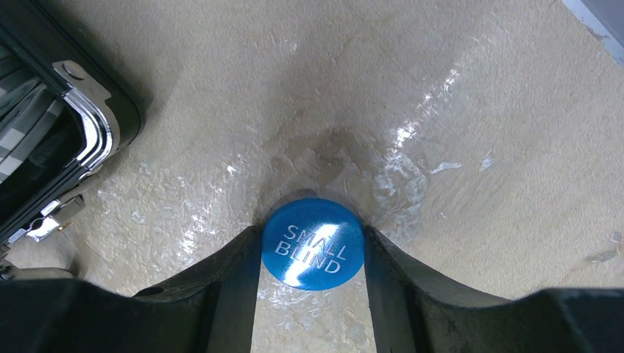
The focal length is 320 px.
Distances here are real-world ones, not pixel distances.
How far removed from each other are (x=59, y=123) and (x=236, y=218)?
75mm

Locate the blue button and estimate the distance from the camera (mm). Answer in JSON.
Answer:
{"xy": [313, 257], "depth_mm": 144}

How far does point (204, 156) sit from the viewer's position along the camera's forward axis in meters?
0.135

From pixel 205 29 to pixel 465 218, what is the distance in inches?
5.30

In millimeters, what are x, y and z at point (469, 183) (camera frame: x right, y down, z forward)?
(67, 1, 140)

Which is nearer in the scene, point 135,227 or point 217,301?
point 217,301

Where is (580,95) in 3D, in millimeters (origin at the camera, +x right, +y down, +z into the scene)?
(103, -34, 124)

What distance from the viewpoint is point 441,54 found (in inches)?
4.64

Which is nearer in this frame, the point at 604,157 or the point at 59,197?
the point at 59,197

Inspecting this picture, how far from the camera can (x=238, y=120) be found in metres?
0.129

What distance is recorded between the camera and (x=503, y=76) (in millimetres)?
121

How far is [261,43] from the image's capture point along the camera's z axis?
0.116 meters

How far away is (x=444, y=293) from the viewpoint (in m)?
0.072

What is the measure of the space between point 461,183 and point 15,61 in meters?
0.158

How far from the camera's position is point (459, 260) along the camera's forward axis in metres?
0.158

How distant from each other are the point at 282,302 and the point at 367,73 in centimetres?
12.3

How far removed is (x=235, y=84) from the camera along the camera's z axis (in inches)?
4.83

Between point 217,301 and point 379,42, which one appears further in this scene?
point 379,42
